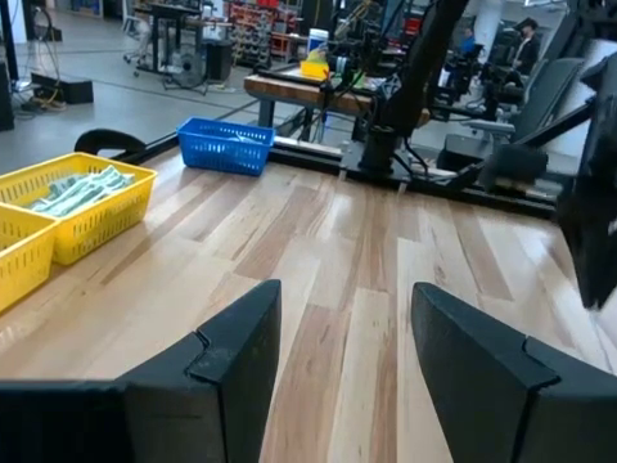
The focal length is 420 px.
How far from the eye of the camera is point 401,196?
27.96 inches

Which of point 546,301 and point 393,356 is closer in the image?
point 393,356

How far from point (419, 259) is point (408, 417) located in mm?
253

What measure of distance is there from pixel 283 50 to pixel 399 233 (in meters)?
3.69

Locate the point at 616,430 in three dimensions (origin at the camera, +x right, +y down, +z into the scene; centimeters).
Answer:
(3.4, 2.2, 4.4)

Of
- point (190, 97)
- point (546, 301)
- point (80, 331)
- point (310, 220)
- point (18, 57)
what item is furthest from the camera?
point (190, 97)

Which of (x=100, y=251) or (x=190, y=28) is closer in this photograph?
(x=100, y=251)

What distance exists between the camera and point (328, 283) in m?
0.43

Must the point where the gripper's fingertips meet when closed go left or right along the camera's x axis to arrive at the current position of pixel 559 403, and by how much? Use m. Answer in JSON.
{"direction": "right", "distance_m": 0.022}

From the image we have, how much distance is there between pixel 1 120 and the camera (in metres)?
2.92

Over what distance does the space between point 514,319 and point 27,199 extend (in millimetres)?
520

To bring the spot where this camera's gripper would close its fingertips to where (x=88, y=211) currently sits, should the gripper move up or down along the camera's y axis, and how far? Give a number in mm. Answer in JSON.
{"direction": "up", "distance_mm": 39}

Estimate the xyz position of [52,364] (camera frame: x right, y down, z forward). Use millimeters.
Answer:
(-178, 93, 288)

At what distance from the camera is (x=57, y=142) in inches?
113.06

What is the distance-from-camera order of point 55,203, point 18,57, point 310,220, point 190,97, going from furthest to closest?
point 190,97 > point 18,57 > point 310,220 > point 55,203

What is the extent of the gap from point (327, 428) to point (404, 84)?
0.54 meters

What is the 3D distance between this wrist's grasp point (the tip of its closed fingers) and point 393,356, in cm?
26.1

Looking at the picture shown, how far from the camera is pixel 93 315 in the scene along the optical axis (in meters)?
0.34

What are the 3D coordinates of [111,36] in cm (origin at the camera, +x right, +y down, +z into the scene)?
(-225.6, -223.0, 476.6)

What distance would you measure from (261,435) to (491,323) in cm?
5.2

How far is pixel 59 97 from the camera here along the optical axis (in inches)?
141.33

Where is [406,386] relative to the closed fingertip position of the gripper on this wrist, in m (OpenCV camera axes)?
(0.065, 0.100, 0.210)

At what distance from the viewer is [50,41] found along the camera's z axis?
414.9cm

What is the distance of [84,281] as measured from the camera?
377mm

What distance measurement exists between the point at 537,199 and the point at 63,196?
72.2cm

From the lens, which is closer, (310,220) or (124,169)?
(124,169)

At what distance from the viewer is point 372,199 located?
0.67 m
